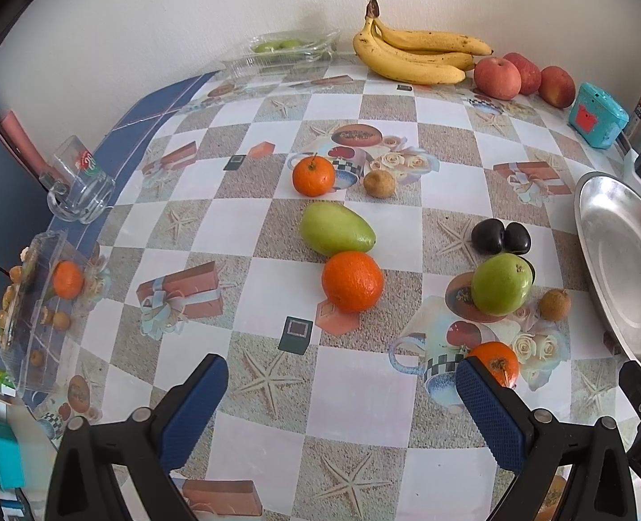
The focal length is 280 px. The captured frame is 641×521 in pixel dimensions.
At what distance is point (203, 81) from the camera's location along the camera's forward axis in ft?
1.458

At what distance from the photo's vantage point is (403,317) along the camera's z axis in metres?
0.178

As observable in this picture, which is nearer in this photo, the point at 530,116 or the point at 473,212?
the point at 473,212

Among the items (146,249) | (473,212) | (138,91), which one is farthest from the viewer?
(138,91)

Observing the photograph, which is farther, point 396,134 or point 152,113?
point 152,113

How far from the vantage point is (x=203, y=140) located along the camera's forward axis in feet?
1.028

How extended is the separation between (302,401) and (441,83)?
16.24 inches

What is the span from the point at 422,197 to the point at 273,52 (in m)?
0.317

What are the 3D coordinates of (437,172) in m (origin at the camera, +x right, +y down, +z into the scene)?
(0.108, -0.084, 0.233)

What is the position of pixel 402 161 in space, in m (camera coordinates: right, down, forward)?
(0.077, -0.096, 0.244)

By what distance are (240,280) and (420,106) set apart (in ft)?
0.928

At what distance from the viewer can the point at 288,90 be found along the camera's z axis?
0.340 metres

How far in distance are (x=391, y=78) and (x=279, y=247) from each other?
30.4 centimetres

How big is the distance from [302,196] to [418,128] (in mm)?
151

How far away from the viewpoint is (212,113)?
339 millimetres

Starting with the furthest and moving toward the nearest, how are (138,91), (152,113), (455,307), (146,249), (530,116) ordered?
(138,91) → (152,113) → (530,116) → (146,249) → (455,307)

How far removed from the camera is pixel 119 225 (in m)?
0.275

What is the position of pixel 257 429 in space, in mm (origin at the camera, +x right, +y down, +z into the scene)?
(-44, 112, 156)

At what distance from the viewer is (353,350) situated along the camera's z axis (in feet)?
0.564

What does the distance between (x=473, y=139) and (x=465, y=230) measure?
0.418 feet

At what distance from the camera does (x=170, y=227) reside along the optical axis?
0.827 feet

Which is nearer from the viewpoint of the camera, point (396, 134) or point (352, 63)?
point (396, 134)

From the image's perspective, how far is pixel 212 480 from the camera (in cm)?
13.8
